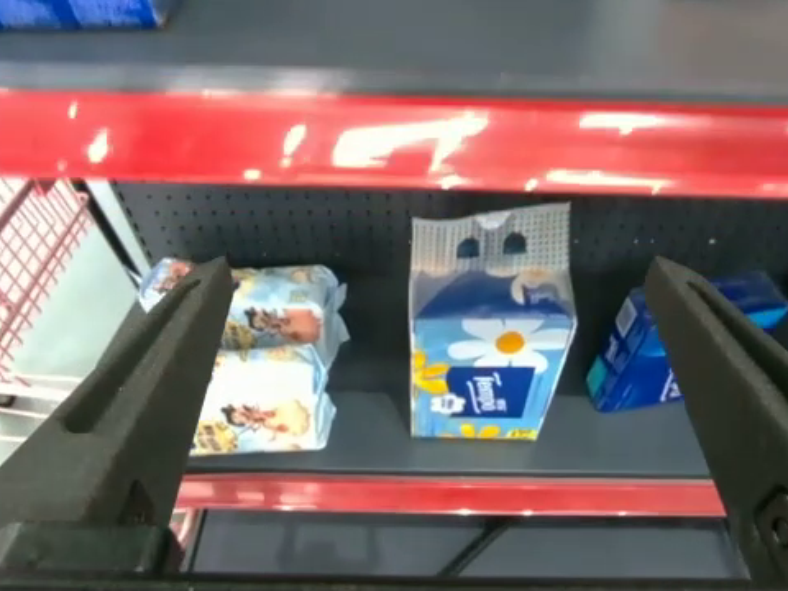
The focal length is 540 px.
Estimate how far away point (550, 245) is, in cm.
44.8
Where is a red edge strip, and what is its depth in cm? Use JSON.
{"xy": [414, 132], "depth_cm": 23.3}
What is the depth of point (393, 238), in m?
0.696
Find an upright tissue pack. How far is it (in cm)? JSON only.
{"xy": [493, 337], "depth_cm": 44.7}
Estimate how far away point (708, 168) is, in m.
0.236
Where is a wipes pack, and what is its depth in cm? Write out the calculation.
Position in the image: (265, 370)
Endpoints: (259, 450), (289, 268)
Size in the image = √((289 - 259)² + (450 - 268)²) = 184 px
Physical size ≈ 19.2 cm
Depth = focal length · physical size / size in the image = 540 · 19.2 / 184 = 56.3 cm
